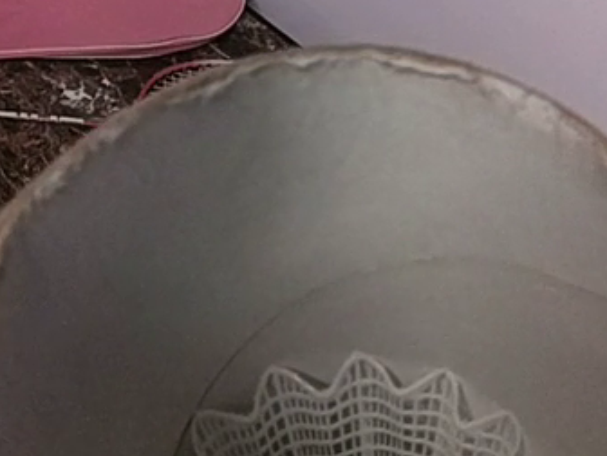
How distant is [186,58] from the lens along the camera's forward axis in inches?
22.86

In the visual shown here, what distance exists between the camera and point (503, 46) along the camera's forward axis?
22.30 inches

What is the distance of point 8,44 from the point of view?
1.617 ft

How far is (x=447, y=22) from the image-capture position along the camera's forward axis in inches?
22.99

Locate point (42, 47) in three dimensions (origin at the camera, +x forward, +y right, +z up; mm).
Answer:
(503, -235, 155)

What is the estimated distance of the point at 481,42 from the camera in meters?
0.577

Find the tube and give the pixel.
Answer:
(376, 205)

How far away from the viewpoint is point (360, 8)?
2.054 ft

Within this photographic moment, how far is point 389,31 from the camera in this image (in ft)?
2.048

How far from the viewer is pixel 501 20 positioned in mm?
553
